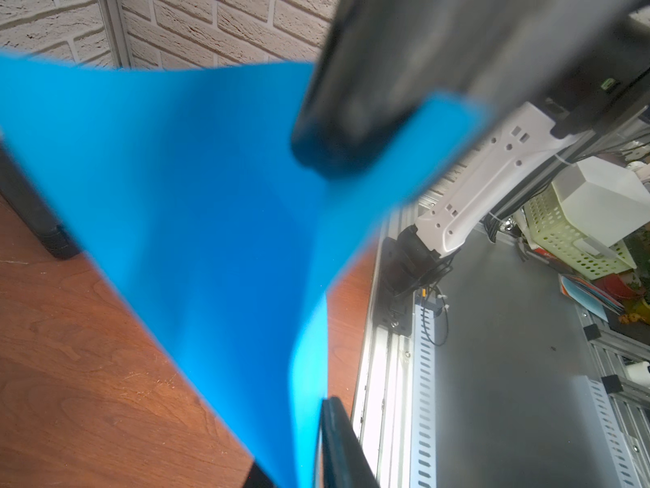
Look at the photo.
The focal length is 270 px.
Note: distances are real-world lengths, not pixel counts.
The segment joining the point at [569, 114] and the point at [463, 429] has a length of 42.0 cm.
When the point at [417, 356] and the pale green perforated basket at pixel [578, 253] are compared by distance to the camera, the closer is the point at [417, 356].
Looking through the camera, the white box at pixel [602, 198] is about 63.5 cm away.
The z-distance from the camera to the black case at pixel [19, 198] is 34.2 cm.
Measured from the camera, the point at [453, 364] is 49.3 cm away.
